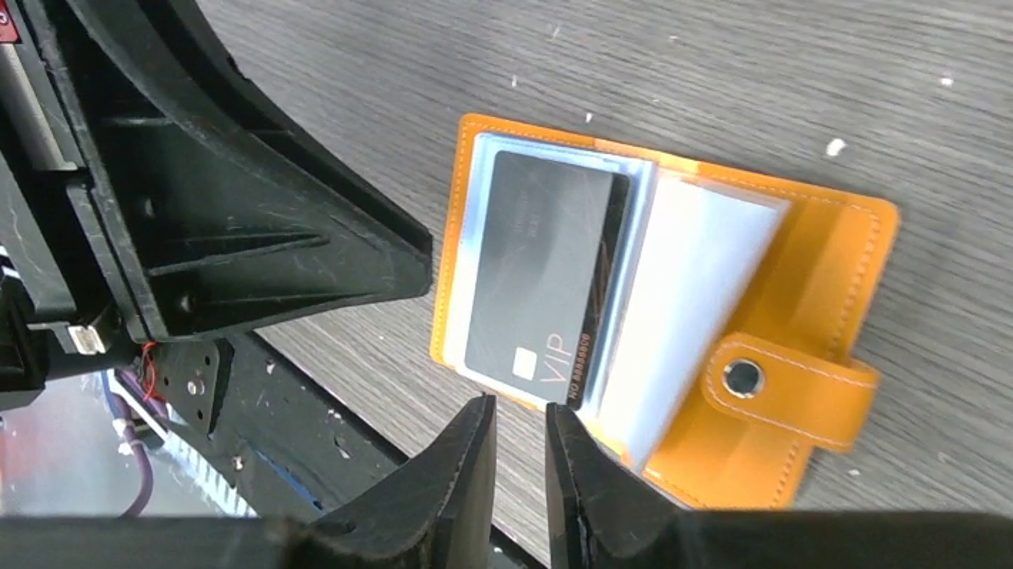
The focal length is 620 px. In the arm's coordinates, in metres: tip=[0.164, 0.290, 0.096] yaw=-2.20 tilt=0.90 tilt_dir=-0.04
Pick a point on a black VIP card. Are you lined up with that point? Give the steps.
Black VIP card: pixel (555, 210)
Spot straight below the gripper: (638, 366)
Offset right in the image ≈ -0.034 m
Offset up in the image ≈ 0.052 m
Image right, in the arm's axes = (cos(yaw), sin(yaw)) = (cos(-2.20), sin(-2.20)) = (-0.589, -0.808)
Image up, in the arm's axes = (-sin(yaw), cos(yaw)) = (0.808, -0.589)
Move = offset right × image right + offset up × image up = -0.034 × (-0.589, -0.808) + 0.052 × (0.808, -0.589) = (0.062, -0.003) m
New position = tip + move = (0.164, 0.290) + (0.062, -0.003) = (0.226, 0.287) m
Length of the move = √(0.062² + (-0.003)²) = 0.062 m
Lined up (within 0.02 m)? 0.062 ≥ 0.02, so no
